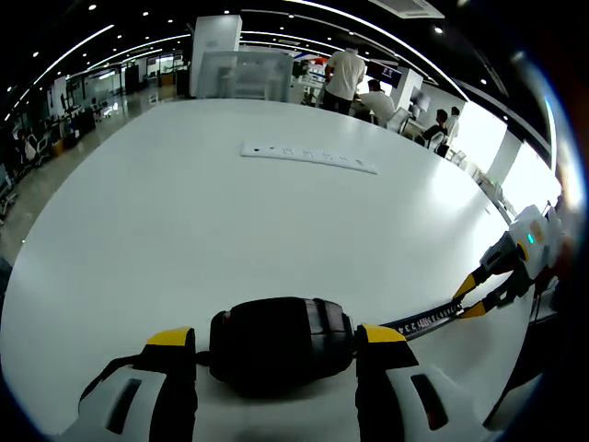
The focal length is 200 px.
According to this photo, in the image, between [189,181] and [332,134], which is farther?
[332,134]

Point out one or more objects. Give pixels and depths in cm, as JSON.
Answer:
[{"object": "black tape measure case", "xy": [281, 343], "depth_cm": 6.9}]

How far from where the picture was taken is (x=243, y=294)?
6.53 inches

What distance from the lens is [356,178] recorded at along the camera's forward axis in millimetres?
343

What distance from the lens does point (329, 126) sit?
1.827ft

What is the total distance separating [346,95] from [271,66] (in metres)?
2.057

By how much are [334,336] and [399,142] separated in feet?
3.006

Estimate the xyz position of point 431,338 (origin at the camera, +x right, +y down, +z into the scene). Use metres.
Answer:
(0.174, 0.123, 0.153)

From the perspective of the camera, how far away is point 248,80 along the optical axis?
72.1 centimetres

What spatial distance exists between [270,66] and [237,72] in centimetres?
15.8

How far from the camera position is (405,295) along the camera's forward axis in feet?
0.623

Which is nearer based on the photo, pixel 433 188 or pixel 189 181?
pixel 189 181

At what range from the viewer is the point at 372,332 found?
0.281ft

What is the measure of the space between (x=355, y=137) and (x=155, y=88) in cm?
573.9

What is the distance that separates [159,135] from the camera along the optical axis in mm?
358

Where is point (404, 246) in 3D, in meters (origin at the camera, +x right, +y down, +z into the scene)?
(0.177, 0.019, 0.244)

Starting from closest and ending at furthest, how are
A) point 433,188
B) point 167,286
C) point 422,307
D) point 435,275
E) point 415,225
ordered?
point 167,286, point 422,307, point 435,275, point 415,225, point 433,188

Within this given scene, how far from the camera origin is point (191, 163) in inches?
11.36
